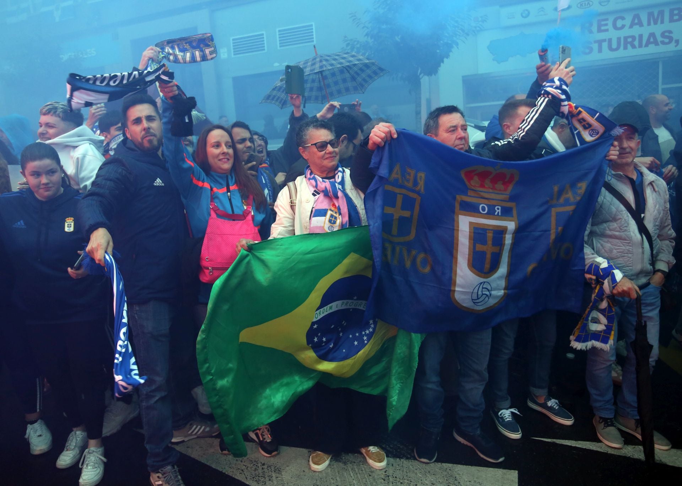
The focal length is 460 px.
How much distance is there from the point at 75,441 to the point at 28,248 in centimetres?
133

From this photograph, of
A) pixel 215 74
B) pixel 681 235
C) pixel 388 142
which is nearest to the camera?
pixel 388 142

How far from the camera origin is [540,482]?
262 centimetres

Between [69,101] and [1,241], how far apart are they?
112 cm

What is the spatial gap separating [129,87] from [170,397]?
1980 mm

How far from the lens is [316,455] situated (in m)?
2.88

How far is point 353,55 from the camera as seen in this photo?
597cm

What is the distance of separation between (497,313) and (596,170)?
1.06 m

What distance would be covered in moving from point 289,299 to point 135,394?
1.94 metres

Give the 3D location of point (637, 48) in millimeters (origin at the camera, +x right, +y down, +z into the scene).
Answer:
(7655, -5018, 12000)

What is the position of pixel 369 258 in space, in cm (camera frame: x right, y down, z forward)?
(18, 10, 283)

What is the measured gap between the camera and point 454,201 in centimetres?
269

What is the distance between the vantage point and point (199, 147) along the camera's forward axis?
3.14 m

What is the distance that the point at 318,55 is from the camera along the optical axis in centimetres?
580

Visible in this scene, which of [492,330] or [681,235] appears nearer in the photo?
[492,330]

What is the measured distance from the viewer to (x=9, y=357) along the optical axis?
10.8 ft

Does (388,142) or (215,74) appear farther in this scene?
(215,74)

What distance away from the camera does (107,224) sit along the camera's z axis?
99.2 inches

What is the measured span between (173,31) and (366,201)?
1558 cm

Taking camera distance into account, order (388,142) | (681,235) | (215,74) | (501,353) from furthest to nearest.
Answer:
(215,74), (681,235), (501,353), (388,142)

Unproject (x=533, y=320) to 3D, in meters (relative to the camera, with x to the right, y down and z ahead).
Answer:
(1.34, 0.54, 3.22)

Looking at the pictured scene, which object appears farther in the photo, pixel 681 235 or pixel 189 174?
pixel 681 235

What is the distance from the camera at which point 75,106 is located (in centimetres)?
266
